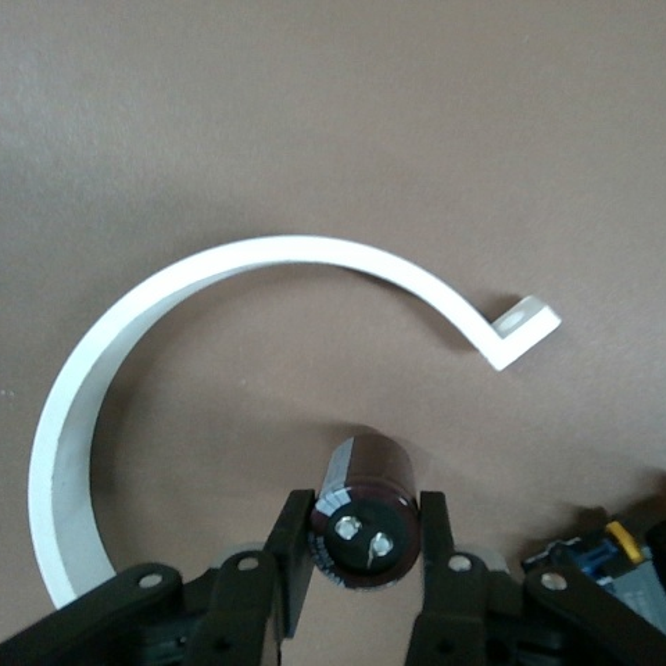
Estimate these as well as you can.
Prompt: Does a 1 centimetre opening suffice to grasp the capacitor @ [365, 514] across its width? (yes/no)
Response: No.

